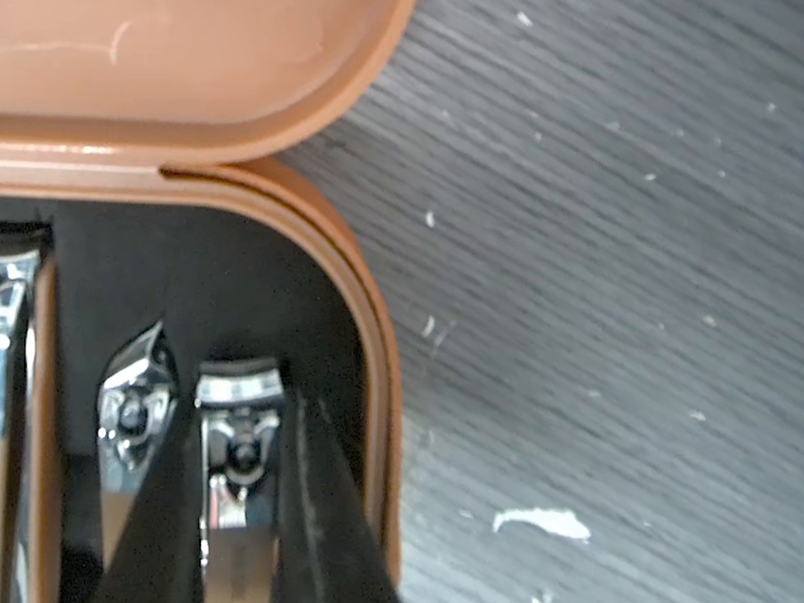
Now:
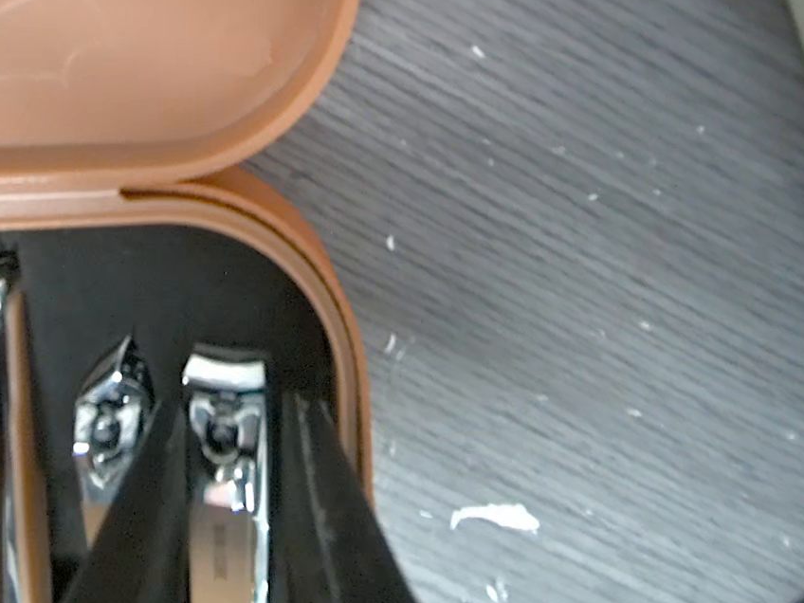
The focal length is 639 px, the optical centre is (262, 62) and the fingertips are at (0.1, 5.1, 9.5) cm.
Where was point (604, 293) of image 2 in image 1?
[663, 283]
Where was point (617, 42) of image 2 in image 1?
[678, 11]
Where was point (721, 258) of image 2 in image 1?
[796, 249]
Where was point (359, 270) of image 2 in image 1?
[395, 247]
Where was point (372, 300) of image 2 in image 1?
[409, 278]
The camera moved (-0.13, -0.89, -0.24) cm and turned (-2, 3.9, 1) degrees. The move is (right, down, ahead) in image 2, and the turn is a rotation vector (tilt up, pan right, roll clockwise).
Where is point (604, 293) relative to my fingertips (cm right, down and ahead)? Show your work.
Same point in image 1: (663, 283)
Lens distortion: small
Without the rotation = (663, 283) rotated by (2, -3.9, -1) degrees = (604, 244)
Disparity in y = 244 − 293 = -49 px
Pixels from centre = 244 − 62 = 182 px
Depth = (focal length × move down − pixels from centre × move ahead) / disparity = (639 × (-0.89) − 182 × (-0.24)) / (-49) = (-568.71 − (-43.68)) / (-49) = -525.03 / (-49) = 10.7 cm
Right of the camera ≈ 5.7 cm
Down from the camera ≈ 3.6 cm
From the fingertips = (right, down, depth) − fingertips = (5.7, 3.6, 10.7) − (0.1, 5.1, 9.5) = (5.6, -1.5, 1.2) cm
Between the fingers? no
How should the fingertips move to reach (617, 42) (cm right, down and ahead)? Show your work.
Same point in image 1: (678, 11)
Lens distortion: small
Without the rotation = (678, 11) rotated by (2, -3.9, -1) degrees = (619, -16)
Disparity in y = -16 − 42 = -58 px
Pixels from centre = -16 − 62 = -78 px
Depth = (focal length × move down − pixels from centre × move ahead) / disparity = (639 × (-0.89) − (-78) × (-0.24)) / (-58) = (-568.71 − 18.72) / (-58) = -587.43 / (-58) = 10.1 cm
Right of the camera = (x − centre x) × depth / focal length = (617 − 262) × 10.1 / 639 = 5.6 cm
Down from the camera = (y − centre y) × depth / focal length = (42 − 62) × 10.1 / 639 = -0.3 cm
From the fingertips = (right, down, depth) − fingertips = (5.6, -0.3, 10.1) − (0.1, 5.1, 9.5) = (5.5, -5.4, 0.6) cm
Between the fingers? no
